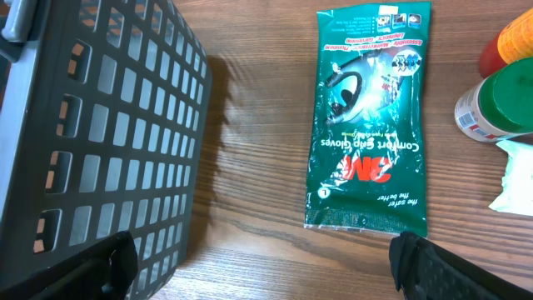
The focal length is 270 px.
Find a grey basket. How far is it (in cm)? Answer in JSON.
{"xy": [108, 87], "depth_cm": 19.7}
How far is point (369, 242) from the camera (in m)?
0.335
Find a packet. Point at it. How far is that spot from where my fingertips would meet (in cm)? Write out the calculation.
Where the fingertips would meet: pixel (264, 246), depth ≈ 9.5 cm
Packet: pixel (367, 163), depth ≈ 33.1 cm
Forward = object depth - fingertip depth = 33.1 - 9.5 = 23.6 cm
Right of the fingertips ≈ 12.4 cm
Down from the fingertips ≈ -1.8 cm
Straight-line distance = sqrt(forward^2 + right^2 + down^2) = sqrt(23.6^2 + 12.4^2 + (-1.8)^2) = 26.7 cm
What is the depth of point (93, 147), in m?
0.189
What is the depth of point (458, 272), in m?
0.066
